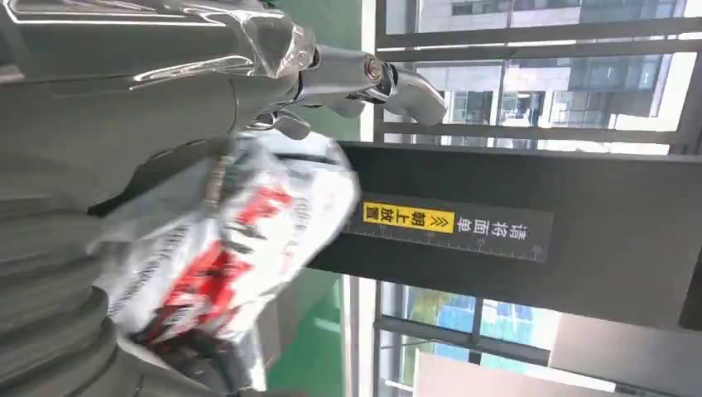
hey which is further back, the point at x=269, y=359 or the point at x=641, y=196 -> the point at x=269, y=359
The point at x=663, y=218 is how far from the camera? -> approximately 257 millimetres
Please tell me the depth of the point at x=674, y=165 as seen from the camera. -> approximately 249 millimetres
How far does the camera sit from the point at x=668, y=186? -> approximately 253 millimetres
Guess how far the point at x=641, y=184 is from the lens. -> approximately 258 millimetres
